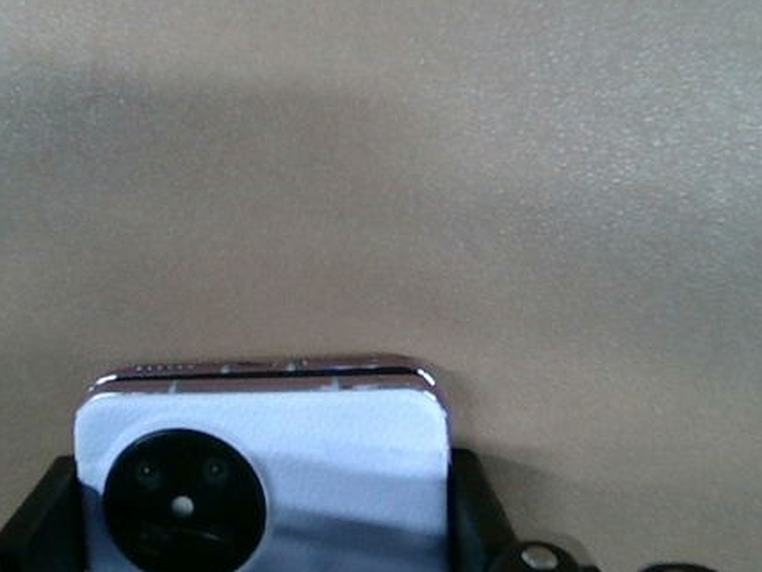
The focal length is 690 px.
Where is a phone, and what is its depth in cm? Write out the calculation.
Location: (267, 496)
Endpoints: (85, 505), (448, 501)
Size in the image = √((448 − 85)² + (505 − 501)²) = 363 px
Real size ≈ 7.4 cm
Depth = focal length × real size / size in the image = 690 × 7.4 / 363 = 14.1 cm
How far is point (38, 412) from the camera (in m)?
0.15
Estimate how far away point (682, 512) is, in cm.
14.7
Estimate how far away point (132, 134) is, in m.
0.15
